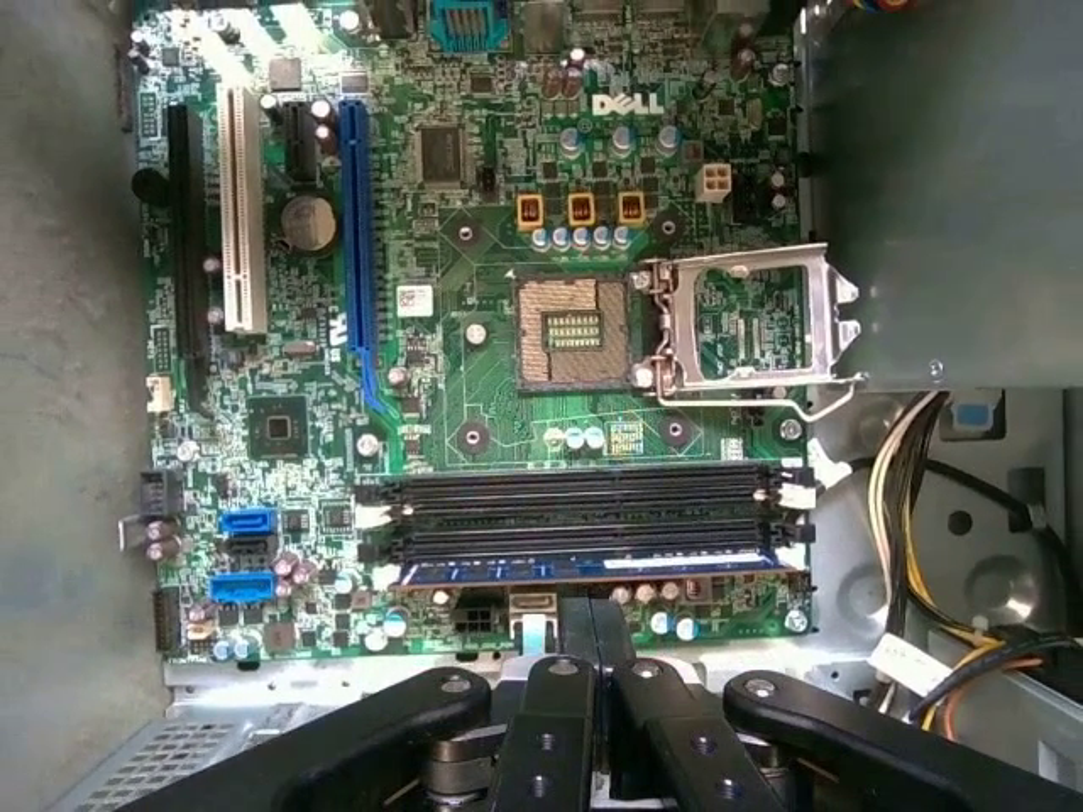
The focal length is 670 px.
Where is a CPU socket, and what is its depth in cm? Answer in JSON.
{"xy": [576, 330], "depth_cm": 24.6}
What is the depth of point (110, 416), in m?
0.23
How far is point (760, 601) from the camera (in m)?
0.25
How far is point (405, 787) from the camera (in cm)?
10.1
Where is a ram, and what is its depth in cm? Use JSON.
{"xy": [593, 570], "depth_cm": 22.8}
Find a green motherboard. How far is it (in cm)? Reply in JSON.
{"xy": [476, 389], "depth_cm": 24.7}
